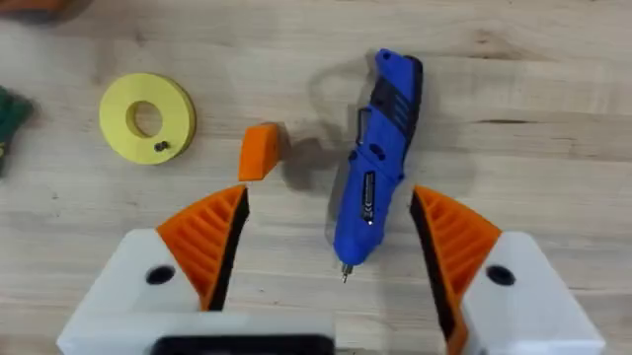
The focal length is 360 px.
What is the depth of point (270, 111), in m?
0.36
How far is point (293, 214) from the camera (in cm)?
38.4
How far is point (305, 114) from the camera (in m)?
0.36
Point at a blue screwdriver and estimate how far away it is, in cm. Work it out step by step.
Pixel: (380, 192)
Opposite edges: (348, 273), (403, 55)
Apparent span = √((403 − 348)² + (273 − 55)²) = 225 px
Physical span ≈ 22.1 cm
Depth = focal length × physical span ÷ apparent span = 360 × 22.1 ÷ 225 = 35.4 cm
